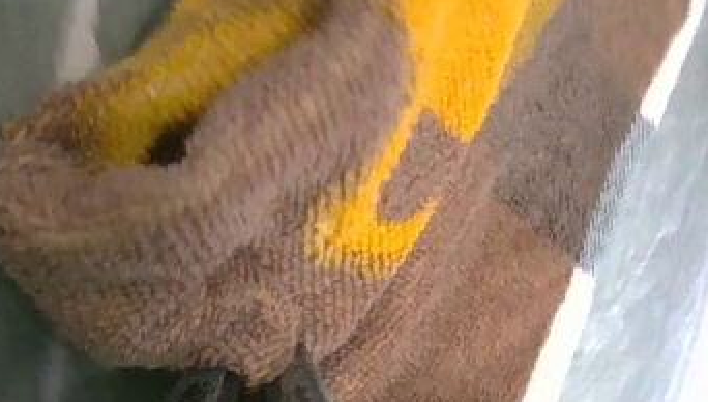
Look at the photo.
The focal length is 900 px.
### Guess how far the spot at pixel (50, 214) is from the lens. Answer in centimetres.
~10.0 cm.

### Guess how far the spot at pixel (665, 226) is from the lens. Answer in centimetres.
~45.6 cm.

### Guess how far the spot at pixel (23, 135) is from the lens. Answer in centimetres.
~10.1 cm.

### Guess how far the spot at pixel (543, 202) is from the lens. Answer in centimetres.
~20.1 cm.

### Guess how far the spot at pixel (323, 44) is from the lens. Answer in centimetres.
~11.7 cm.

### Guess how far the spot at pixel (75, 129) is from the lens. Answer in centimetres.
~10.5 cm.

